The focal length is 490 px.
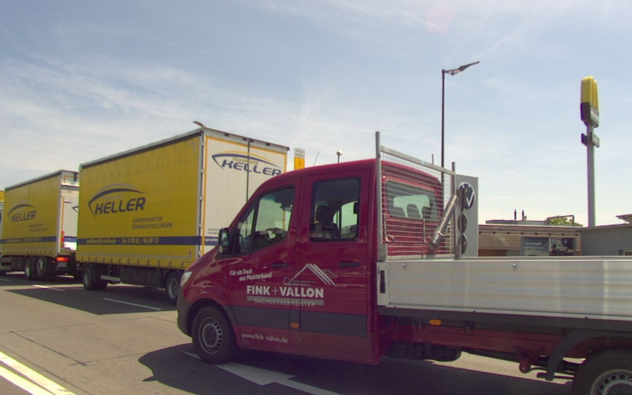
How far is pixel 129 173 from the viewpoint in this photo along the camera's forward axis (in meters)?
13.7

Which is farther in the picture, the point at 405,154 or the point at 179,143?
the point at 179,143

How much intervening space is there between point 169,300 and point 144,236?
179cm

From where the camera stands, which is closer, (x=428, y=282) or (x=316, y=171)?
(x=428, y=282)

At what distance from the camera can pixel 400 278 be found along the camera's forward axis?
4342mm

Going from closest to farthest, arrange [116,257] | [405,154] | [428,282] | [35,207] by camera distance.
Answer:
1. [428,282]
2. [405,154]
3. [116,257]
4. [35,207]

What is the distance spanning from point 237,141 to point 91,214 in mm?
6677

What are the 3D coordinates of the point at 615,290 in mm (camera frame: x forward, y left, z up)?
(3308, -2110, -635)

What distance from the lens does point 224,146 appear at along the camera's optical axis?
1118 centimetres

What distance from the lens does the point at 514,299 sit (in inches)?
145

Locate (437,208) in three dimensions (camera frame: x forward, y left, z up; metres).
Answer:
(4.57, -1.15, -0.10)

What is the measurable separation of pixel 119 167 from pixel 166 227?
3.44 m

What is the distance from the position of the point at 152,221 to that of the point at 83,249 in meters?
4.62

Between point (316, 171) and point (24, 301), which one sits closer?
point (316, 171)

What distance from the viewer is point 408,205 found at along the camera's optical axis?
4415 millimetres

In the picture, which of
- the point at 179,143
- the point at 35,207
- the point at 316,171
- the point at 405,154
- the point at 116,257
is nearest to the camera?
the point at 405,154

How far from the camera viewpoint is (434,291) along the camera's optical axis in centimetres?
407

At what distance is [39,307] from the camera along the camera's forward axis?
37.3 ft

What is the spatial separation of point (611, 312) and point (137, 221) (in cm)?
1199

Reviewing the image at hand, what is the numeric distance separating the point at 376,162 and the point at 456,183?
90 cm

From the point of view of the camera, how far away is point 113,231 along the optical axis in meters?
14.2

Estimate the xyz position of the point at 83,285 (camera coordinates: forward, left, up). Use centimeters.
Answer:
(1842, 872, -321)

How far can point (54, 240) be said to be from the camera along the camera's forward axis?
58.1ft
